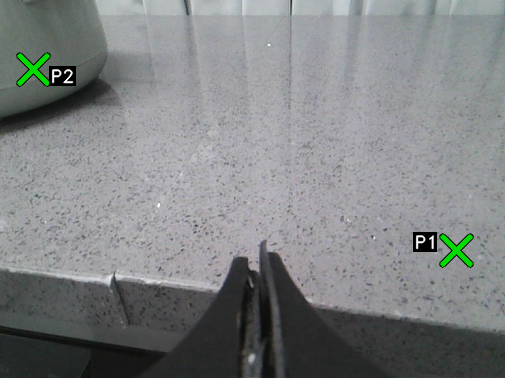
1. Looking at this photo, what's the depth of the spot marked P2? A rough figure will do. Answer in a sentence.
It's about 13 inches away.
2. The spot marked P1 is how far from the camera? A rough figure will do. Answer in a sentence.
It's about 8 inches away.
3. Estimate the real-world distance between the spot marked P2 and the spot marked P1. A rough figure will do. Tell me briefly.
~14 inches
